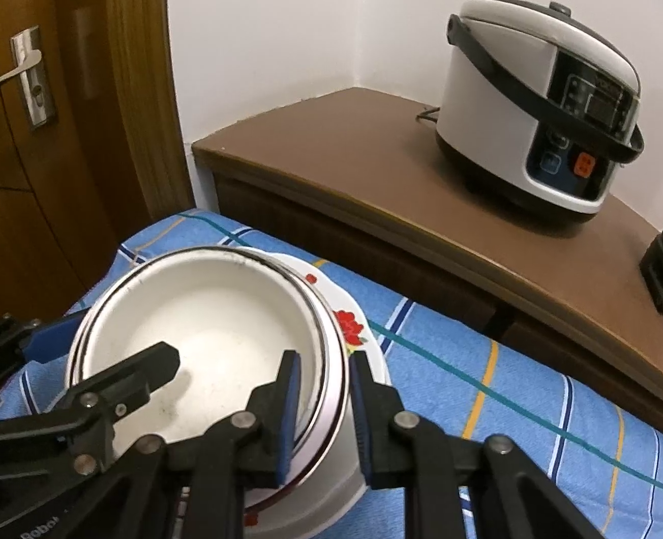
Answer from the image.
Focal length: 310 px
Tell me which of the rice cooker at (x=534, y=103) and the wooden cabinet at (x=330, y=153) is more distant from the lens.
wooden cabinet
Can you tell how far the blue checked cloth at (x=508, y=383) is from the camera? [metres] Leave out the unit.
0.188
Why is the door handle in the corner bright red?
It isn't red; it's silver-coloured.
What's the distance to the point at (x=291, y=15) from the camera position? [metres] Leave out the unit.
0.324
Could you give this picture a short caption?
Robot gripper reaching for dishes beside a countertop cooker
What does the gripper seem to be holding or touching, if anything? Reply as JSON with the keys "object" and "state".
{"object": "stacked white bowls", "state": "rim between the gripper fingers"}
